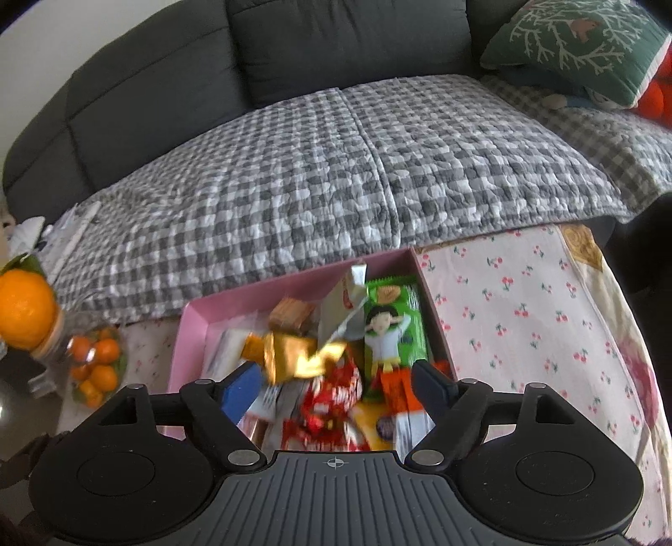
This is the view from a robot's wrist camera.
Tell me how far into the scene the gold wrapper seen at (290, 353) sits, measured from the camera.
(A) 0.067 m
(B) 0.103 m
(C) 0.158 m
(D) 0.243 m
(D)
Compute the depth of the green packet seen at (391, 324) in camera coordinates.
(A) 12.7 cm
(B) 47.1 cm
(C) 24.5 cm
(C)
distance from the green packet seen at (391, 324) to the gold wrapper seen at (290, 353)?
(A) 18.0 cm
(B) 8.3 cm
(B)
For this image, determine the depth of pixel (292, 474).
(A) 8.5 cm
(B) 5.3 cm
(B)
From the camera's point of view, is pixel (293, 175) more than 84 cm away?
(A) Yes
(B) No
(B)
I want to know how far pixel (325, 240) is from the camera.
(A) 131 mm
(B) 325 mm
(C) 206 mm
(B)
